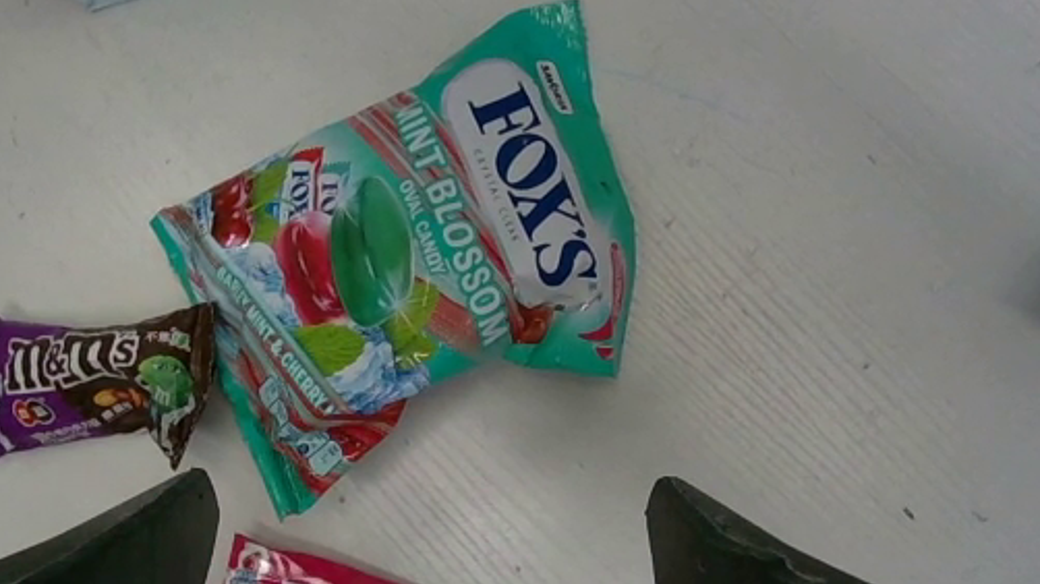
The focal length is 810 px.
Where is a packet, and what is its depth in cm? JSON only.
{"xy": [444, 232], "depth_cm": 25.7}
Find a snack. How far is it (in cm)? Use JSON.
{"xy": [46, 384], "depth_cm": 30.8}
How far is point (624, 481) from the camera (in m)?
0.292
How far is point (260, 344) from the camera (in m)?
0.273
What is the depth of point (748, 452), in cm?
28.2
